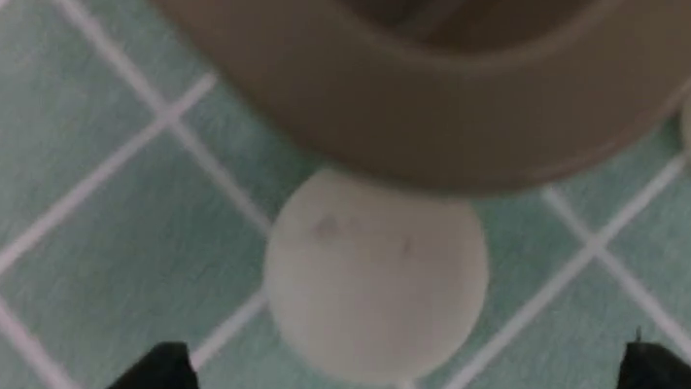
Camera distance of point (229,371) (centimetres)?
17.5cm
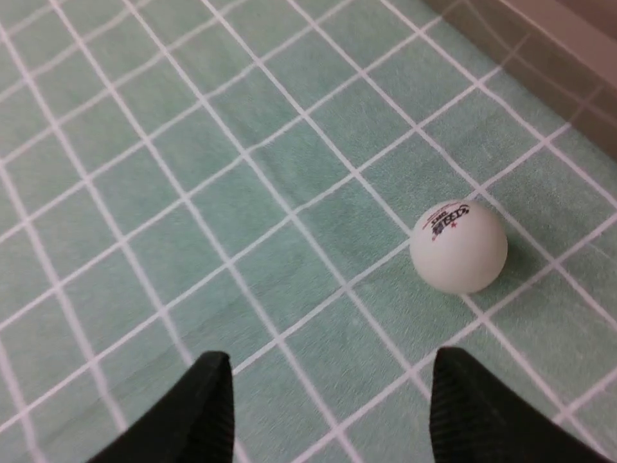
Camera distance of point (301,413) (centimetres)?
26.1cm
